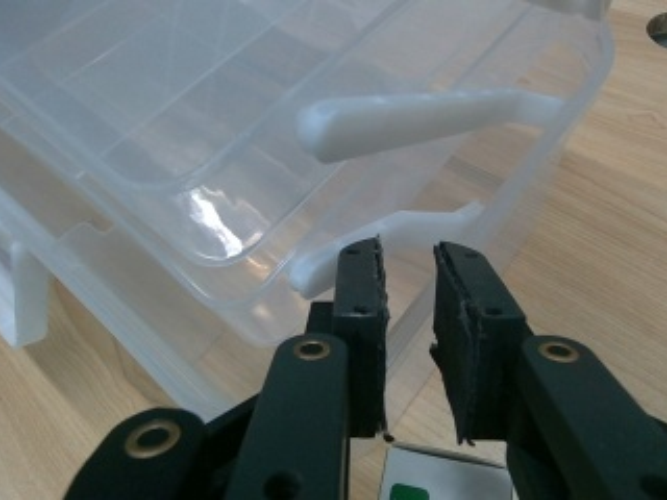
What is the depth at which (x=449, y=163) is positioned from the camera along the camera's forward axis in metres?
0.264

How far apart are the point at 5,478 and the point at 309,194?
0.627ft

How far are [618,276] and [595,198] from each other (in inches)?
1.90

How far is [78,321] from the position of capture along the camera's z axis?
246 mm

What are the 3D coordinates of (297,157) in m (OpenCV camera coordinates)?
(-0.021, -0.056, 0.278)

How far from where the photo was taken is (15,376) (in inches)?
9.22

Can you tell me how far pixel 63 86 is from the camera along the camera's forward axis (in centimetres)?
31.1

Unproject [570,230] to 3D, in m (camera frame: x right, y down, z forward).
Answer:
(0.124, -0.010, 0.228)

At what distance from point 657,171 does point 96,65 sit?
1.171 ft

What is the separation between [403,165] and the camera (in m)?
0.261

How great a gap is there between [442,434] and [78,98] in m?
0.302

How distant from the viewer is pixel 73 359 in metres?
0.234

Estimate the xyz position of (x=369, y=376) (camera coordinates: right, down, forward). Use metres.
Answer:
(0.007, 0.022, 0.079)

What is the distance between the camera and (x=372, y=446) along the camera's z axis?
0.188m

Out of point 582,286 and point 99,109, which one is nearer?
point 582,286

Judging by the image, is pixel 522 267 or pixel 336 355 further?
pixel 522 267

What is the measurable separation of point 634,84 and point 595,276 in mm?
152

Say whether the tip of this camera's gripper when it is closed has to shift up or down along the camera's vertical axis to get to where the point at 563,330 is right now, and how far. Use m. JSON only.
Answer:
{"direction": "down", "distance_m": 0.031}

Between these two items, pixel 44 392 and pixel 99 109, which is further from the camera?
pixel 99 109

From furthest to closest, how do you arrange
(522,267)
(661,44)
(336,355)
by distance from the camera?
(661,44) → (522,267) → (336,355)

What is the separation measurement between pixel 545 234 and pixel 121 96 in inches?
10.89

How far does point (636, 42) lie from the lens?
298 mm

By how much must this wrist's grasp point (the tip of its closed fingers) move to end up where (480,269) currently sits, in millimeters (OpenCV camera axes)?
(12, -3, -23)

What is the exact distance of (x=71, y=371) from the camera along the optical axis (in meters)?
0.230

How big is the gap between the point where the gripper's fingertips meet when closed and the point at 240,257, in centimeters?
14.8

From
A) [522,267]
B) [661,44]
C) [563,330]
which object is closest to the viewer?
[563,330]

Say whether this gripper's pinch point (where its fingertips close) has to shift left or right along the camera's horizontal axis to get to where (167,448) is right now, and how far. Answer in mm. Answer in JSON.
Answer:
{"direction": "left", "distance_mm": 37}
